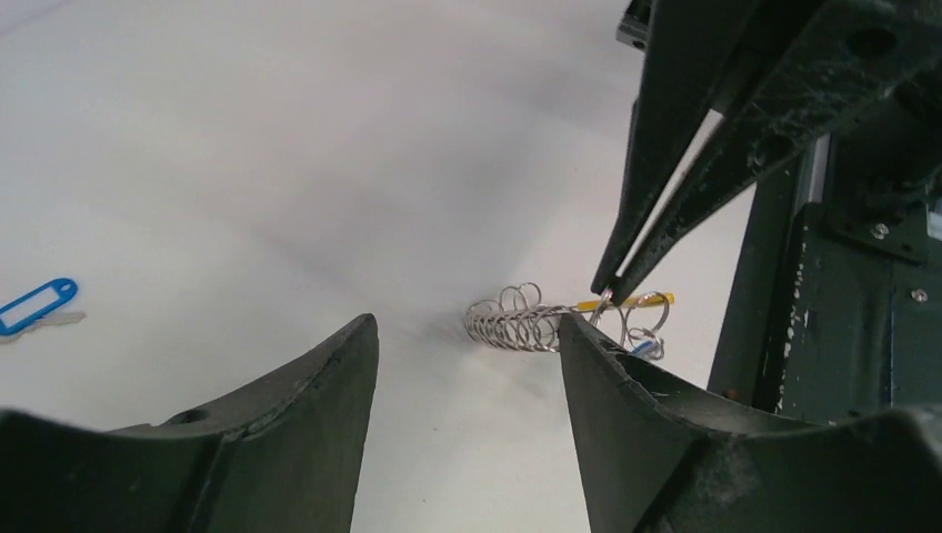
[request] Suppose this photo were printed on window glass so it reads correctly from indoors. Seen from outdoors, is the coil near (511, 322) to the left or right of the tiny blue-headed key near (50, 294)?
[reply] left
[request] Should a rope on the tiny blue-headed key near (50, 294) be pulled leftwards to centre it in the frame?
[reply] no
